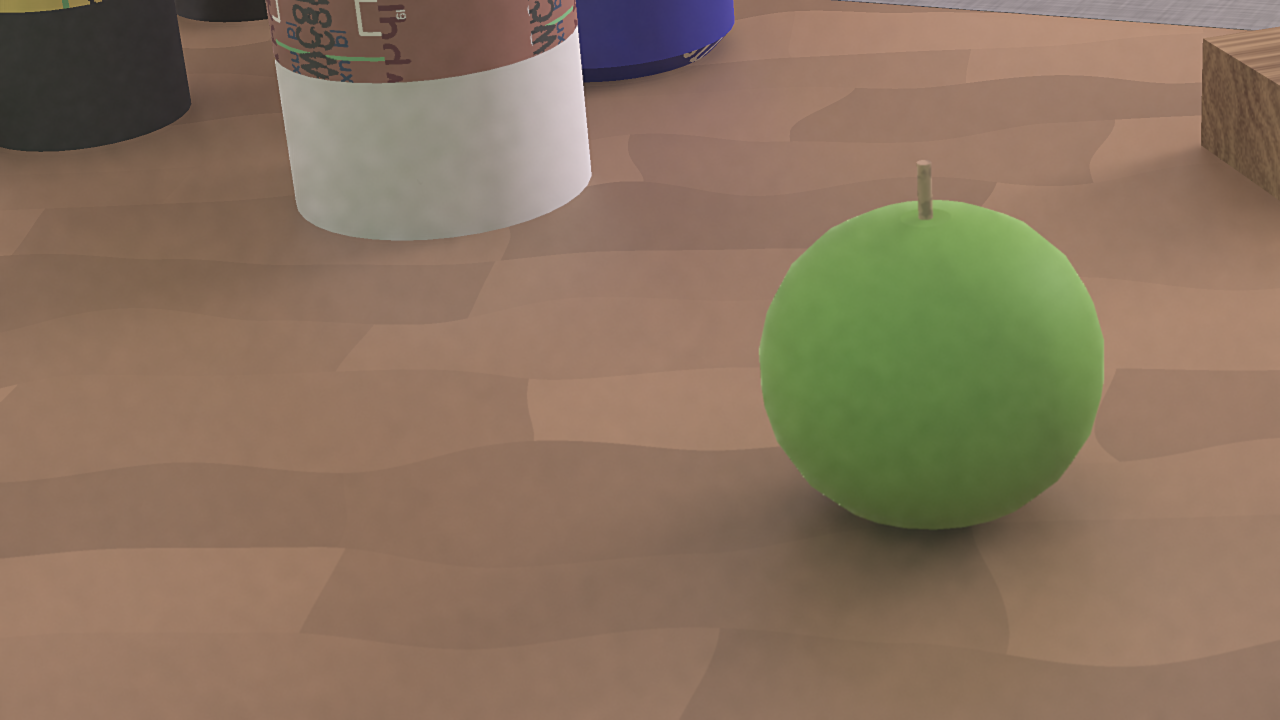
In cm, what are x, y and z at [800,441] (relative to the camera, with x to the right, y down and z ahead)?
(2.8, 1.4, 41.1)

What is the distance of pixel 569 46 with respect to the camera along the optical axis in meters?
0.58

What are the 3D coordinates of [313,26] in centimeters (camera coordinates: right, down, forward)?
(-7.7, -7.9, 56.2)

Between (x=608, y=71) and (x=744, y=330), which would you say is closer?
(x=744, y=330)

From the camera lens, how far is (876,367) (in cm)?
39.6

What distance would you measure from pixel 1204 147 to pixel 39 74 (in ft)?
1.02

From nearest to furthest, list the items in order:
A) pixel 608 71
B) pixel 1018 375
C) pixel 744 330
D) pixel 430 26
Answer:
1. pixel 1018 375
2. pixel 744 330
3. pixel 430 26
4. pixel 608 71

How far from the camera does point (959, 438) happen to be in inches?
15.61

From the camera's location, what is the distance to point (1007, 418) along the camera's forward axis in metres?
0.40

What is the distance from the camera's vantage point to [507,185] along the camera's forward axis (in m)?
0.58

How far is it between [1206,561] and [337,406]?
0.601ft

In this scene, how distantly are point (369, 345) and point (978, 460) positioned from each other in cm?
17.0

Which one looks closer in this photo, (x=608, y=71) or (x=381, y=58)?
(x=381, y=58)

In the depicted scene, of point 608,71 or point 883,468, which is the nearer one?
point 883,468

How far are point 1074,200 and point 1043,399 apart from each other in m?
0.18

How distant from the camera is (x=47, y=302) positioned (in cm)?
56.0

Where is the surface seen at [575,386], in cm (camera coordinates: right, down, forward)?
(-1.3, 0.5, 49.4)

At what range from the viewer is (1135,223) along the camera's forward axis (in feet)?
1.80

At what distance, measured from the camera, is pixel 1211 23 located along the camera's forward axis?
68.1 centimetres

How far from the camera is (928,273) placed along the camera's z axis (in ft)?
1.31

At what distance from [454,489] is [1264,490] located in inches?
5.93

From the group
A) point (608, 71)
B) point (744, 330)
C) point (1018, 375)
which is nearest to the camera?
point (1018, 375)

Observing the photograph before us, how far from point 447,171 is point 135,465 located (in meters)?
0.13
